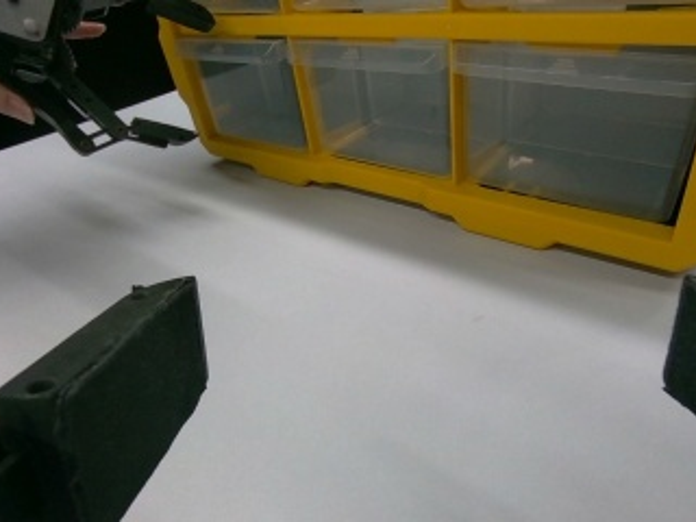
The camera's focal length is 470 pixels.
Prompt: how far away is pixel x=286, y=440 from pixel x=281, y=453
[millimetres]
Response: around 6 mm

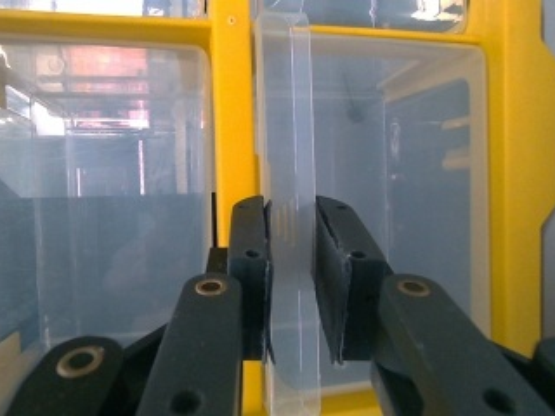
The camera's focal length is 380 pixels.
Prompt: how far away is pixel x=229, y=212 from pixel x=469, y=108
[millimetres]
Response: around 102 mm

